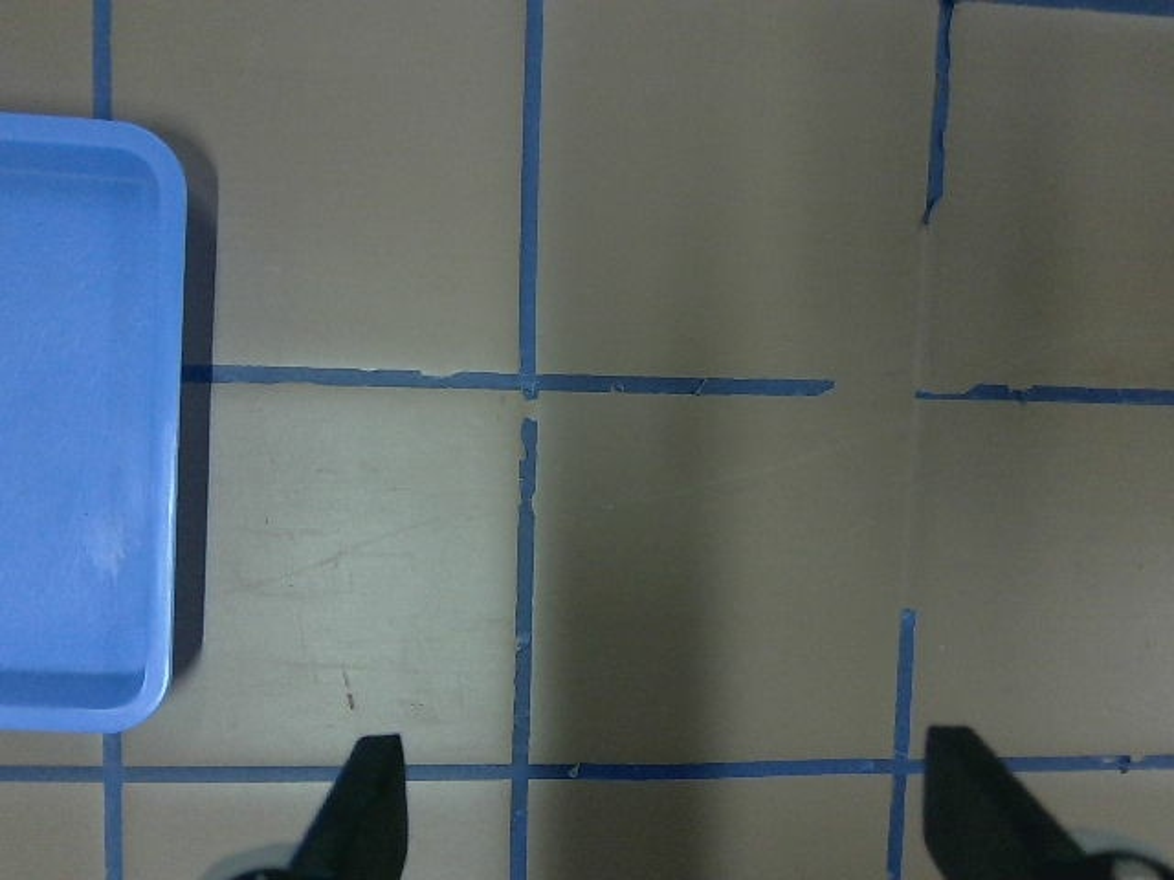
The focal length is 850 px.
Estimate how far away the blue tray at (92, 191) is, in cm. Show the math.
True size ≈ 33.0 cm
Edge pixels: (92, 121), (92, 730)
Apparent size = 730 − 121 = 609 px
Depth = focal length × true size / apparent size = 850 × 33.0 / 609 = 46.1 cm
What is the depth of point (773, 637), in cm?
52.7
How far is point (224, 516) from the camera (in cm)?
49.5
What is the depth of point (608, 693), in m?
0.52
